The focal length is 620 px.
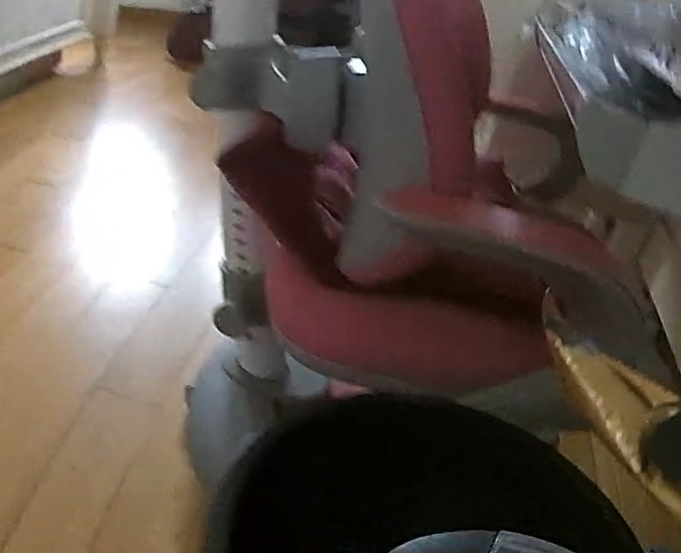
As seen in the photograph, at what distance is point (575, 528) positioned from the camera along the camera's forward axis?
39.6cm

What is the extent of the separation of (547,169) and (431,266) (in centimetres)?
50.5

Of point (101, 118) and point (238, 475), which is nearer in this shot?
point (238, 475)

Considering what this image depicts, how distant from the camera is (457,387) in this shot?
1.832 feet

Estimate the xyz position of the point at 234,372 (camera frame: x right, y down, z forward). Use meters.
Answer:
(-0.155, 0.132, 0.888)

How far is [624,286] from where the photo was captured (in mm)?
439

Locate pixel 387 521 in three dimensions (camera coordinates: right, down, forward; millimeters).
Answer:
(34, 195, 471)

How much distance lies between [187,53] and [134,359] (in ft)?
6.491

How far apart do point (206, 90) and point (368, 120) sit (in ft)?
0.721

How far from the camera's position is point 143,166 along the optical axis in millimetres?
1764

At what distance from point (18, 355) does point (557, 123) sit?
3.269 feet

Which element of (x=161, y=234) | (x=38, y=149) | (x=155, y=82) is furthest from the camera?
(x=155, y=82)

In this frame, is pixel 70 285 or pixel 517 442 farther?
pixel 70 285

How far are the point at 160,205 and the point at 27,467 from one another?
0.861 metres

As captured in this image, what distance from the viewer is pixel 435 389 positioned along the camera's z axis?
567mm

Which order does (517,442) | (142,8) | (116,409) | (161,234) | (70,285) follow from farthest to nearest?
1. (142,8)
2. (161,234)
3. (70,285)
4. (116,409)
5. (517,442)

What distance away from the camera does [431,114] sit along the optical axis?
1.562 ft

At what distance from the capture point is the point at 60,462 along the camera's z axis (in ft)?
2.884

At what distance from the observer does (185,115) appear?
2.148 metres

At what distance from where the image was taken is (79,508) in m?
0.819

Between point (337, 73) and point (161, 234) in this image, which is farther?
point (161, 234)

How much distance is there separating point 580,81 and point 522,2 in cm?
190.1

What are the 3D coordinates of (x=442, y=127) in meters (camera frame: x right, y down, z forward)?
(0.075, -0.119, 0.480)
